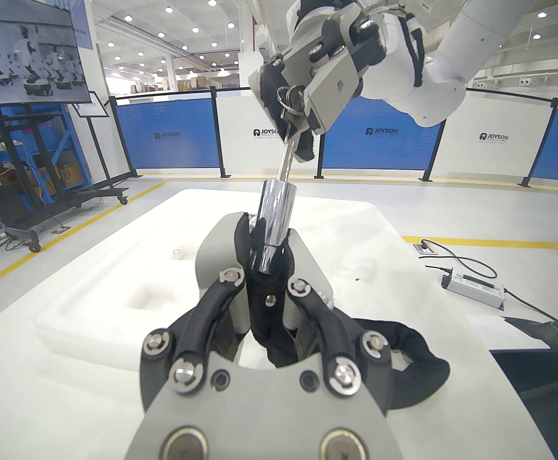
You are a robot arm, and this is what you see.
Give me the depth of the lock located at x=275, y=216.
A. 11.5 cm
B. 5.5 cm
A
What's the range from the camera to the surface at x=185, y=355?
A. 3.0 cm
B. 6.5 cm
C. 0.7 cm
D. 1.4 cm
B
Of the surface at x=448, y=244 and the surface at x=122, y=149, which lies nearer to the camera?
A. the surface at x=122, y=149
B. the surface at x=448, y=244
B
From the surface at x=122, y=149, how far is the surface at x=230, y=221?
A. 1117.7 cm
B. 673.2 cm
C. 244.3 cm
D. 405.5 cm
D
Camera-to-surface at x=478, y=230 range?
A. 107.9 cm
B. 247.8 cm
C. 163.5 cm
C
Is the surface at x=90, y=282 less than 10 cm away from where the picture was taken?
A. No
B. Yes
A
The surface at x=230, y=221 closer than the surface at x=94, y=42?
A. Yes
B. No
A
Measure how far the surface at x=478, y=230 and the lock located at x=275, y=216 are from each other.
A. 121.8 cm
B. 232.4 cm
C. 443.6 cm
B
